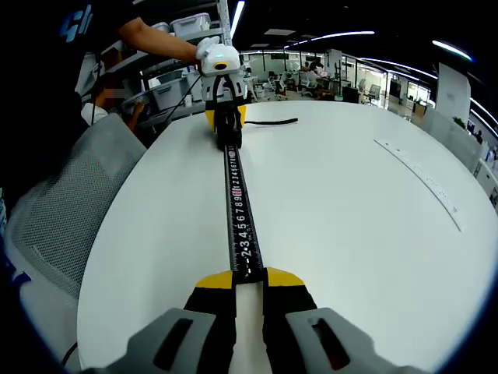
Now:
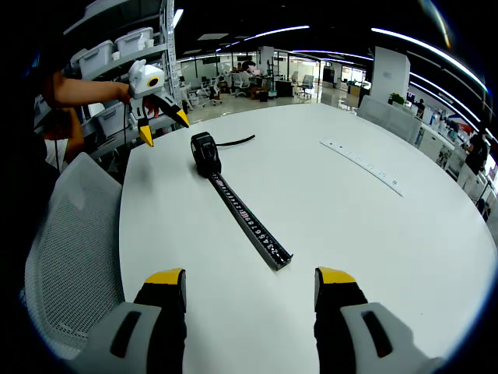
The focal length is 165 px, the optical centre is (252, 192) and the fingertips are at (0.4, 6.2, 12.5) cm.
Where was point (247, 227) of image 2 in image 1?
[229, 208]
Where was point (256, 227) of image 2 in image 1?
[242, 211]
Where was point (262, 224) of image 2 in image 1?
[252, 210]
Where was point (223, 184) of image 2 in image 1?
[235, 156]
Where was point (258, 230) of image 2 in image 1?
[243, 216]
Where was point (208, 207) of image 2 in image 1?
[212, 181]
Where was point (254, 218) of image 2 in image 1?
[246, 200]
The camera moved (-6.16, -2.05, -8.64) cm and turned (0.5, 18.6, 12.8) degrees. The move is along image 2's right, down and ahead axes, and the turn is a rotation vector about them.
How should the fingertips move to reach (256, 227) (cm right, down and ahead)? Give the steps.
Same point in image 1: (242, 211)
Lens distortion: small
Without the rotation = (242, 211) rotated by (-0.5, -18.6, -12.8) degrees = (191, 222)
Shift in x = 191 - 256 = -65 px
Pixels from centre = 191 - 252 = -61 px
Depth = (focal length * move right - pixels from centre * move ahead) / shift = (165 * (-6.16) - (-61) * (-8.64)) / (-65) = (-1016.4 - 527.04) / (-65) = -1543.44 / (-65) = 23.7 cm
Right of the camera = (x - centre x) * depth / focal length = (256 - 252) * 23.7 / 165 = 0.6 cm
Down from the camera = (y - centre y) * depth / focal length = (227 - 192) * 23.7 / 165 = 5.0 cm
Offset = (right, down, depth) - fingertips = (0.6, 5.0, 23.7) - (0.4, 6.2, 12.5) = (0.2, -1.2, 11.2) cm
Would closing now pinch that exact spot? no
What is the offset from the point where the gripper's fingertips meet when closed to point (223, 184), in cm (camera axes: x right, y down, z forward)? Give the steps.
Same point in image 1: (235, 156)
Lens distortion: small
Without the rotation = (235, 156) rotated by (-0.5, -18.6, -12.8) degrees = (169, 165)
Shift in x = 169 - 223 = -54 px
Pixels from centre = 169 - 252 = -83 px
Depth = (focal length * move right - pixels from centre * move ahead) / shift = (165 * (-6.16) - (-83) * (-8.64)) / (-54) = (-1016.4 - 717.12) / (-54) = -1733.52 / (-54) = 32.1 cm
Right of the camera = (x - centre x) * depth / focal length = (223 - 252) * 32.1 / 165 = -5.6 cm
Down from the camera = (y - centre y) * depth / focal length = (184 - 192) * 32.1 / 165 = -1.6 cm
Offset = (right, down, depth) - fingertips = (-5.6, -1.6, 32.1) - (0.4, 6.2, 12.5) = (-6.0, -7.8, 19.6) cm
Would closing now pinch that exact spot? no
